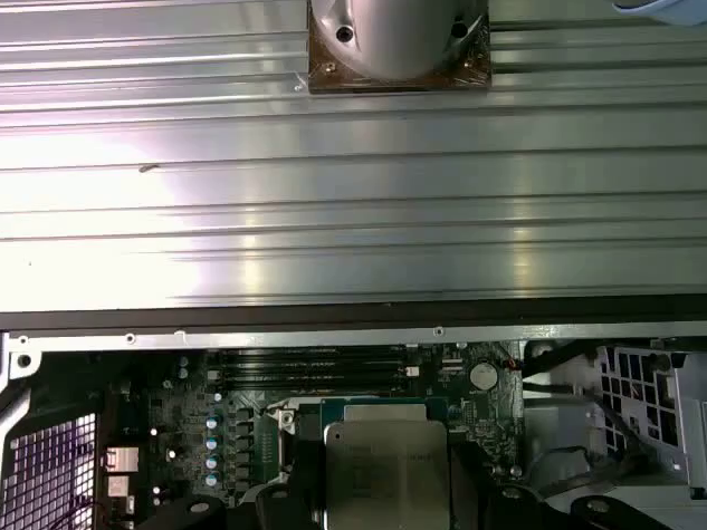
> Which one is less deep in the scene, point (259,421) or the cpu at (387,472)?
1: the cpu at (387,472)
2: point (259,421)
1: the cpu at (387,472)
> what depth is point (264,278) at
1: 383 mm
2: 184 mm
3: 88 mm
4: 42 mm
1: 383 mm
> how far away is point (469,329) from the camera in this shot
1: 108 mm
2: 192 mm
2: 192 mm
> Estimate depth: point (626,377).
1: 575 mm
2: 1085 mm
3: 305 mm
3: 305 mm
